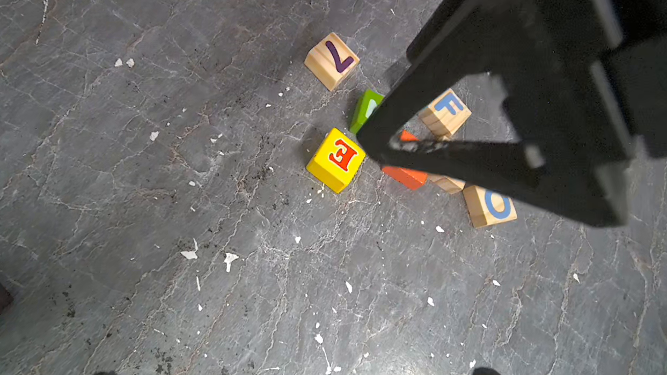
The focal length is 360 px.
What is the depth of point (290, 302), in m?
0.228
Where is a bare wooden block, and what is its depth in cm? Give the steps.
Location: (442, 116)
Edge pixels: (429, 129), (461, 101)
Span in the image = sqrt((461 - 429)^2 + (129 - 101)^2) = 43 px
Physical span ≈ 3.4 cm
Depth = focal length * physical span / span in the image = 360 * 3.4 / 43 = 28.5 cm
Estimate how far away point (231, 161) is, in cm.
24.2
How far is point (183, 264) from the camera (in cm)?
21.7
